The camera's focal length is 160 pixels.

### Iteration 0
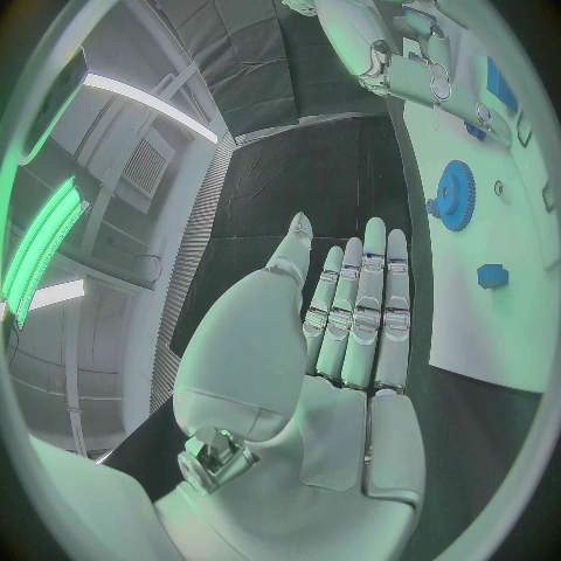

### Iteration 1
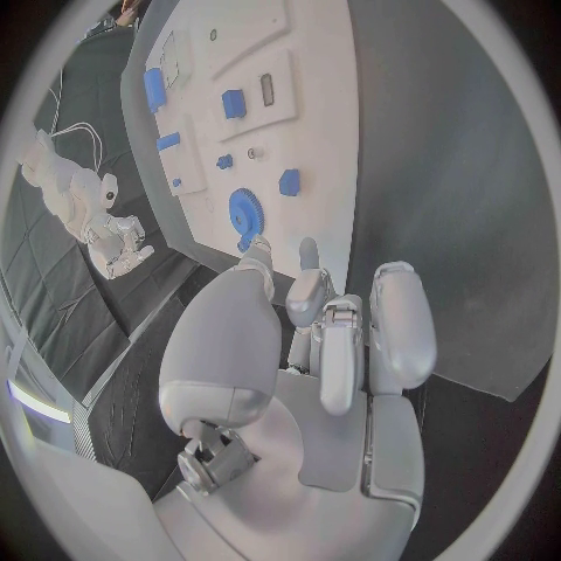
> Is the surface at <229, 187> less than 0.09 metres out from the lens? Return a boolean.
false
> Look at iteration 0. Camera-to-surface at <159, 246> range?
about 1.52 metres
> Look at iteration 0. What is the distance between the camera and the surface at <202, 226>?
about 1.29 metres
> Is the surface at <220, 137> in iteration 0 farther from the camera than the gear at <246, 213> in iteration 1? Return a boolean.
true
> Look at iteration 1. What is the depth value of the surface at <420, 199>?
about 0.10 metres
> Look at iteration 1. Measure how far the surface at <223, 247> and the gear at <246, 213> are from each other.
about 0.14 metres
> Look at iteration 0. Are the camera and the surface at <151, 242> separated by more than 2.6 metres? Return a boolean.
false
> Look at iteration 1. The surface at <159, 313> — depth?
about 0.95 metres
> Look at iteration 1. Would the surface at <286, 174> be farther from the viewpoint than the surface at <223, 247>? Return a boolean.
false
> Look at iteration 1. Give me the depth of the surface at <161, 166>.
about 0.30 metres
